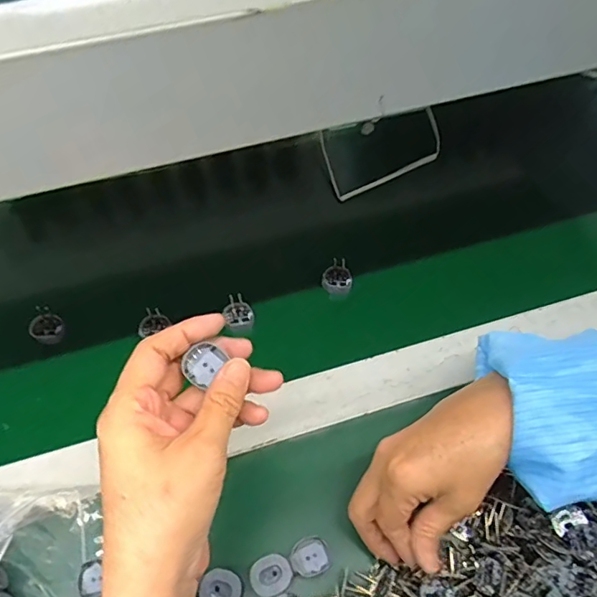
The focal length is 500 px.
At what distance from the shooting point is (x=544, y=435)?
0.292 m

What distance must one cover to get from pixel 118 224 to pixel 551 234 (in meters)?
0.563

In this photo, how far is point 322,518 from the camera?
385 millimetres

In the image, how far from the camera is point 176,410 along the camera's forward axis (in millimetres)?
280

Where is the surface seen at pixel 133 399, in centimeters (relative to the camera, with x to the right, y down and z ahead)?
(-8.2, 5.0, 24.8)

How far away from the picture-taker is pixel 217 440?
245 millimetres

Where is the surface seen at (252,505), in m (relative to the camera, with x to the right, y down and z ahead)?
(-0.036, 0.162, 0.386)

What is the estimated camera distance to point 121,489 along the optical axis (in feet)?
0.739

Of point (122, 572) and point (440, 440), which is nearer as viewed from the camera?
point (122, 572)

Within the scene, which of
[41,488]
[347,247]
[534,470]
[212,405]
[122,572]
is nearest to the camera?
[122,572]

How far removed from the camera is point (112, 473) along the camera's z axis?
0.231 metres

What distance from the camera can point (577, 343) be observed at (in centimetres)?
32.7

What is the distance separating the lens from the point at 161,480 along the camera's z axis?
22.4 cm

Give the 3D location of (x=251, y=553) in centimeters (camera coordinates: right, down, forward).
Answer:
(-3.6, 19.2, 37.0)

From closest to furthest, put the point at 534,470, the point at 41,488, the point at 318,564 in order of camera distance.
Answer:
the point at 534,470 < the point at 318,564 < the point at 41,488

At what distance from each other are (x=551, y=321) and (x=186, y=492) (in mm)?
374

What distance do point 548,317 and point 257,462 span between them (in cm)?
29.3

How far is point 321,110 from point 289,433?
40.6 centimetres

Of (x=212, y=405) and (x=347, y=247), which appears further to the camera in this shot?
(x=347, y=247)

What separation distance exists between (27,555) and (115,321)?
417mm

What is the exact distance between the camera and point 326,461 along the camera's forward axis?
0.399 metres

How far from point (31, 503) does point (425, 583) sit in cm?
29.7

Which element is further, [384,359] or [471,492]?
[384,359]
